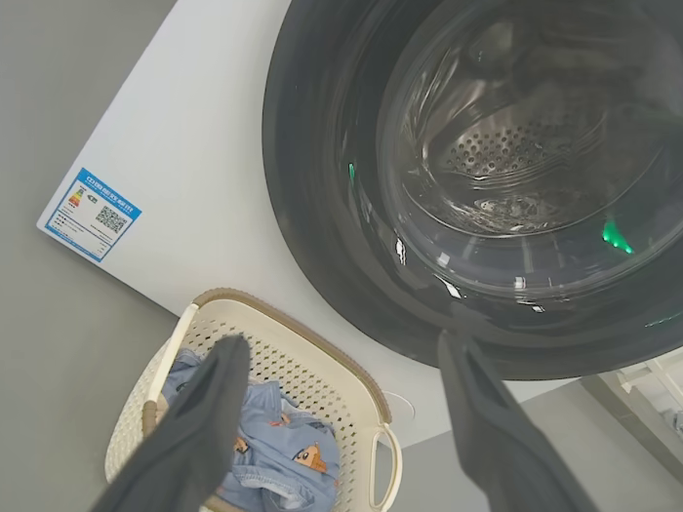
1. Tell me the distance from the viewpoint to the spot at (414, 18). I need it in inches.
Approximately 13.4 inches.
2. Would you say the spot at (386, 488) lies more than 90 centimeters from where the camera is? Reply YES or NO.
NO.
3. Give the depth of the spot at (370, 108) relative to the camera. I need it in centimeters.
Approximately 38.7 centimeters.
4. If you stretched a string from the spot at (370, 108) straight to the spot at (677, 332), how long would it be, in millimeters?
Approximately 374 millimeters.
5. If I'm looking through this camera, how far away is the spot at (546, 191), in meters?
Approximately 0.482 meters.
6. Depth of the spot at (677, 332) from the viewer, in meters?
Approximately 0.461 meters.
